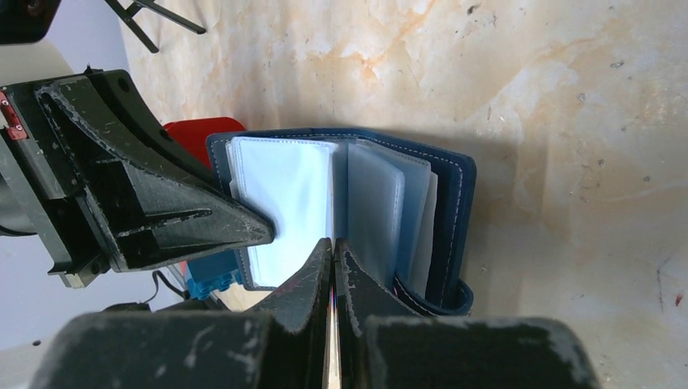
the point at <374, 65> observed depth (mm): 153
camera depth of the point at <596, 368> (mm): 107
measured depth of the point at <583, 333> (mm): 108
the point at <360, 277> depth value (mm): 99
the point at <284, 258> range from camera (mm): 202
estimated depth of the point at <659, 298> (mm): 91
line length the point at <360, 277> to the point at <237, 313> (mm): 68
